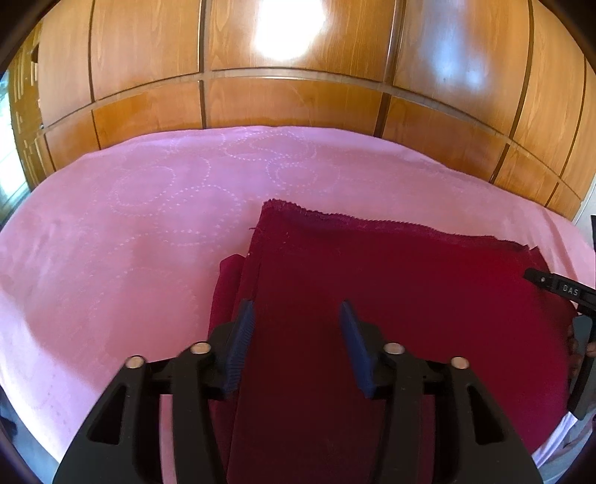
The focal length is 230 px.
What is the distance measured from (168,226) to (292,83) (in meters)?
0.360

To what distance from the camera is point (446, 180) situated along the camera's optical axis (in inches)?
13.44

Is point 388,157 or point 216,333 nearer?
point 216,333

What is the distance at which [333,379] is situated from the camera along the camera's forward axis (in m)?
0.109

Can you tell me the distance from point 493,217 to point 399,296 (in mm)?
296

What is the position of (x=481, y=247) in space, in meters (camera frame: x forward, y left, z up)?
(0.198, -0.206, 0.000)

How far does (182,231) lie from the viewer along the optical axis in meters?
0.200

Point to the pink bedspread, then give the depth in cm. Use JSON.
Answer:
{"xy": [130, 242], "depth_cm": 18.4}

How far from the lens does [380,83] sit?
1.140 feet

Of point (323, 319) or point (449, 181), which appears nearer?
point (323, 319)

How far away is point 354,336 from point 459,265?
15.3cm

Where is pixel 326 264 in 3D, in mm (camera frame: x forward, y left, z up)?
(162, -20, -12)

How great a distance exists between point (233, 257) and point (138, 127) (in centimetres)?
52.6

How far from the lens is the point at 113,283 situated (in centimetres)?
14.9

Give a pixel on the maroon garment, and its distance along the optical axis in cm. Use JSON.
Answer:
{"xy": [391, 309], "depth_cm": 14.1}

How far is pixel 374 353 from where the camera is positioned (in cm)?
7.5

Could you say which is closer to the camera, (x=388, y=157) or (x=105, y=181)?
(x=105, y=181)

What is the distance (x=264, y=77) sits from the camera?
14.10 inches

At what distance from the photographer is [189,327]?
0.453 feet
